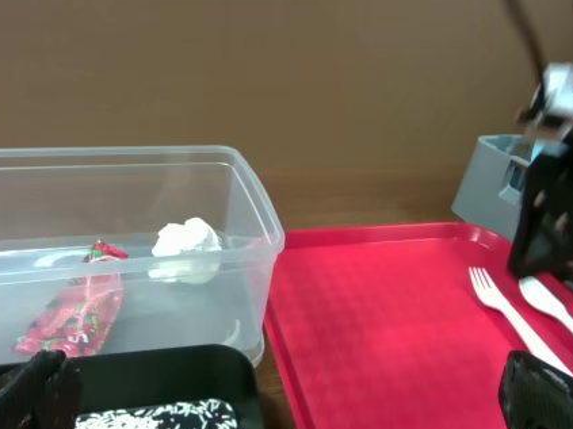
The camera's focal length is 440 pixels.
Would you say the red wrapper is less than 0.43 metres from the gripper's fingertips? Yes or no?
Yes
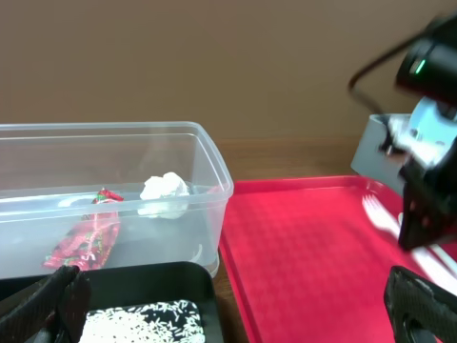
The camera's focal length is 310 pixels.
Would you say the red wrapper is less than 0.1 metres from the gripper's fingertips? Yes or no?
No
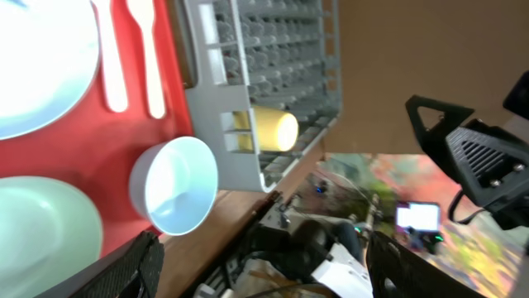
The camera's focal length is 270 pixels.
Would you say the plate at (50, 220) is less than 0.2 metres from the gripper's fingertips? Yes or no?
No
